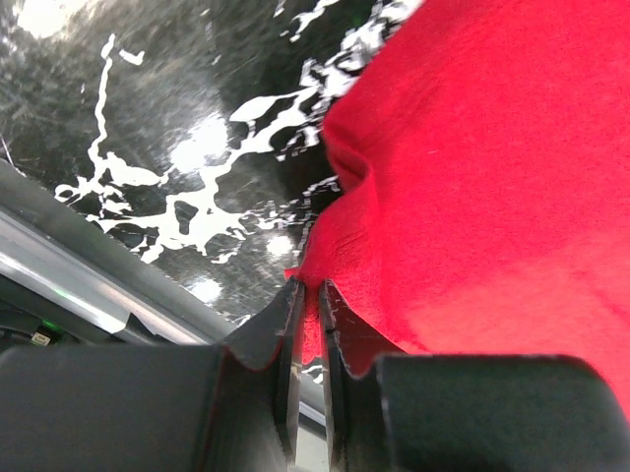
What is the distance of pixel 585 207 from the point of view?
6.85 inches

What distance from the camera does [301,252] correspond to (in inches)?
6.97

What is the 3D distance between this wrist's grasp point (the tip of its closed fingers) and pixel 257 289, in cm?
4.8

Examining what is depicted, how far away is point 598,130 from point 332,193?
0.108m

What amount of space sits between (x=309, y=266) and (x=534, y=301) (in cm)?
14.6

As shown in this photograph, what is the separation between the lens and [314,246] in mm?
138

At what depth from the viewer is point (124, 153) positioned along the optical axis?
138 mm

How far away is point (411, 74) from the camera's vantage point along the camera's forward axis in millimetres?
130

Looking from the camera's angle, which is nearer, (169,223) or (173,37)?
(173,37)

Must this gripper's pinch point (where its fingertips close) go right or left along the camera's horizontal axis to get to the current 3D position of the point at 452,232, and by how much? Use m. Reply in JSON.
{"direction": "right", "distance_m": 0.064}

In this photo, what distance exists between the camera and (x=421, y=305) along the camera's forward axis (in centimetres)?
20.4

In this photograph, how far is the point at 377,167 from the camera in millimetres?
151

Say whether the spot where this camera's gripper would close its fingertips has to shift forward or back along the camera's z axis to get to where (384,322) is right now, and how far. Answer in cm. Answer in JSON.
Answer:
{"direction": "forward", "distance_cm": 5.6}

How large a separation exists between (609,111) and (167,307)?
0.735ft

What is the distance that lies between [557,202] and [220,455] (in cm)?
18.0

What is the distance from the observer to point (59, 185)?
5.63 inches

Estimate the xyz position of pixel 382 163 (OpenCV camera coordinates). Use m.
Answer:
(0.026, -0.030, 0.151)

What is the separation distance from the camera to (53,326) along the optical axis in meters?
0.182

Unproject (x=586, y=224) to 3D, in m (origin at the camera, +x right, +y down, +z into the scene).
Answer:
(0.128, -0.007, 0.180)

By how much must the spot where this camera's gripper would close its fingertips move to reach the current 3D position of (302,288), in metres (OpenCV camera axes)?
(-0.003, -0.002, -0.010)

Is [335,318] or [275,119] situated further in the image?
[275,119]

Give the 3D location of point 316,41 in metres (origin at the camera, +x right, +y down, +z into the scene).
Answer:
(0.000, -0.063, 0.122)

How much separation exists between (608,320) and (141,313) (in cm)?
27.1

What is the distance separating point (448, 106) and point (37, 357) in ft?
0.462

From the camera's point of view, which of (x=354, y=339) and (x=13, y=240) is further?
(x=13, y=240)

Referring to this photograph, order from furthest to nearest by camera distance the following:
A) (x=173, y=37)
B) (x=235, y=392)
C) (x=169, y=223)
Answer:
1. (x=169, y=223)
2. (x=173, y=37)
3. (x=235, y=392)

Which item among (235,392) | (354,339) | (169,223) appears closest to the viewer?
(235,392)
